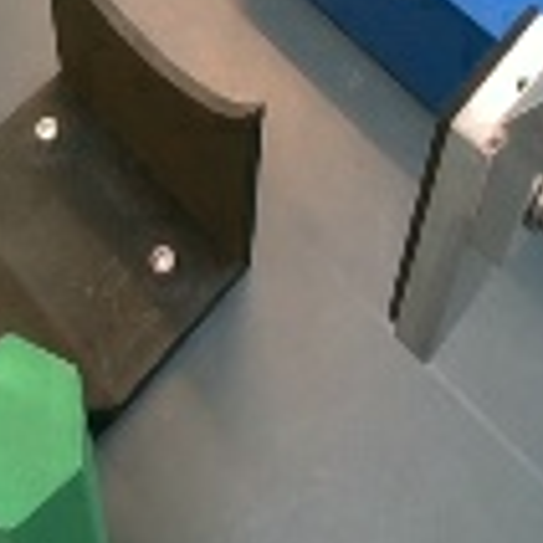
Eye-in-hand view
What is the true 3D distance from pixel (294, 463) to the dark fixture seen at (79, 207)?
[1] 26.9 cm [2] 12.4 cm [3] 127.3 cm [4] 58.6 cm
[2] 12.4 cm
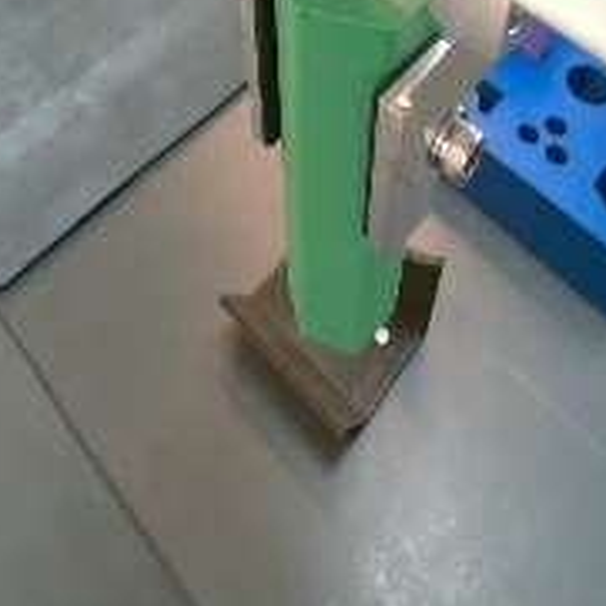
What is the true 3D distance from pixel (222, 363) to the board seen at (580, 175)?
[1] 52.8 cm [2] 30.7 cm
[2] 30.7 cm
